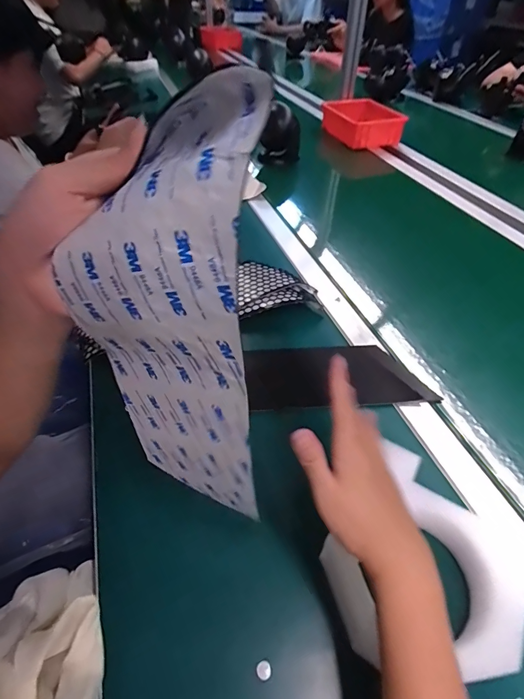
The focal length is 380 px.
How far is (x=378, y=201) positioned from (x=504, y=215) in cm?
37.9

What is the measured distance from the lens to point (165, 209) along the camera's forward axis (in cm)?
14.8

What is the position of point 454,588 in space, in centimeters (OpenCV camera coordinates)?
(16.6, 20.6, 32.9)

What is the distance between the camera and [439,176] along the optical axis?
1168mm

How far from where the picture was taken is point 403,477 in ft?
1.204

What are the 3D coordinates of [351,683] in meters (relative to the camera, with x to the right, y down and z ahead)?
(0.068, 0.253, 0.288)

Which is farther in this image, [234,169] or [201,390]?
[201,390]

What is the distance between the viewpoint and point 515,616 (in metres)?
0.283

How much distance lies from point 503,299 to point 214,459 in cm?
138.1

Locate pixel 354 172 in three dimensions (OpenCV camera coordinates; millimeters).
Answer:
(292, -559, 1206)

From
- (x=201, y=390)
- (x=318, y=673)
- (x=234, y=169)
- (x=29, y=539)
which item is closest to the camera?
(x=234, y=169)

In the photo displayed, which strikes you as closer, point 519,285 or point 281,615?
point 281,615

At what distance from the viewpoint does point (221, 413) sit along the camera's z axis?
22.1 cm

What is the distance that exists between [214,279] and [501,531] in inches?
17.60

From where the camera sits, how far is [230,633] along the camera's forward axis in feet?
1.076

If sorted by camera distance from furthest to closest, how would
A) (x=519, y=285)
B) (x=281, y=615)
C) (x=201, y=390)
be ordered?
(x=519, y=285), (x=281, y=615), (x=201, y=390)

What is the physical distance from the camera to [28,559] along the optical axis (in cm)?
48.5

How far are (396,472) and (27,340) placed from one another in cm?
32.8

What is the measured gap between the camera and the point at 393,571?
0.772ft

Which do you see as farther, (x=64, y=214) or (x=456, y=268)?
(x=456, y=268)

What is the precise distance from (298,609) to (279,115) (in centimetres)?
102.1

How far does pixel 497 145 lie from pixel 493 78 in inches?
10.26

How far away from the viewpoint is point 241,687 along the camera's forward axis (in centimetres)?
29.7
